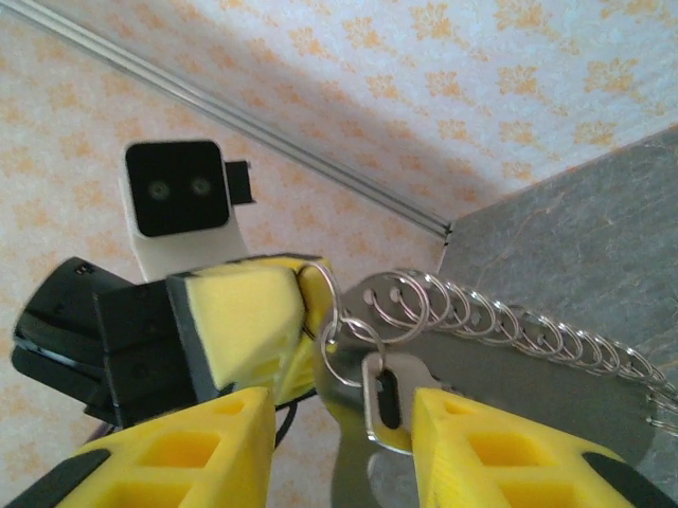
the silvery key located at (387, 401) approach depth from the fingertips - 1 centimeter
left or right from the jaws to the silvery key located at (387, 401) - right
